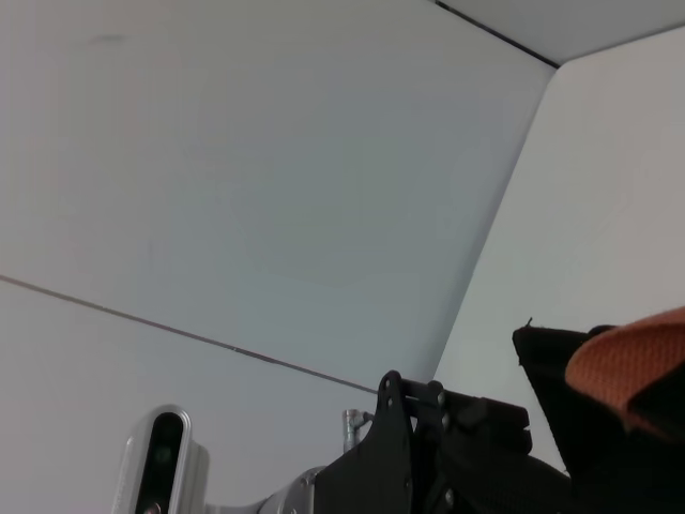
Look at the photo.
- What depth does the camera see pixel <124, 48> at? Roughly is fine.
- roughly 57 centimetres
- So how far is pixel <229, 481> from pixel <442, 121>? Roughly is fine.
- roughly 42 centimetres
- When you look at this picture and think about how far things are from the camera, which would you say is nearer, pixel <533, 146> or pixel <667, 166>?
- pixel <667, 166>
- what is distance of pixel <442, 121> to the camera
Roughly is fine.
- roughly 67 centimetres
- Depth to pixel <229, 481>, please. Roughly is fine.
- roughly 63 centimetres
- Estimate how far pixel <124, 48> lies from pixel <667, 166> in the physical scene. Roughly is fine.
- roughly 45 centimetres
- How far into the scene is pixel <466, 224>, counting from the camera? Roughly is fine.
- roughly 69 centimetres
